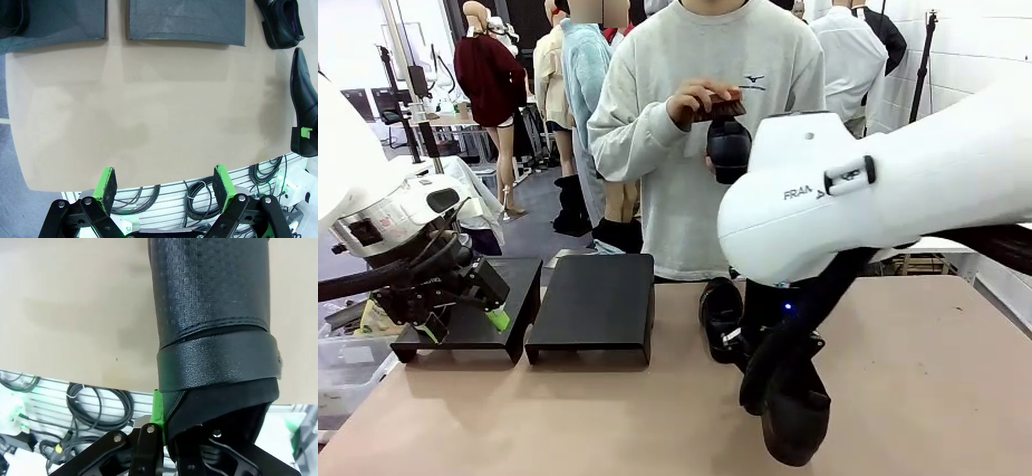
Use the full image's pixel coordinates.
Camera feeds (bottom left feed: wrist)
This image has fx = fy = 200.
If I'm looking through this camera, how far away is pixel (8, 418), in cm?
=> Depth: 48.5 centimeters.
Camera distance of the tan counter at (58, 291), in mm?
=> 237 millimeters from the camera.
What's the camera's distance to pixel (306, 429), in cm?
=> Somewhere near 151.3 centimeters.
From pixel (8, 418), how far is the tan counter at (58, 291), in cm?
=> I get 49.3 centimeters.
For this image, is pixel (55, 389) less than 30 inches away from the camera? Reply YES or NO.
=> YES
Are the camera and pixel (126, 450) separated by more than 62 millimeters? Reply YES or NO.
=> YES
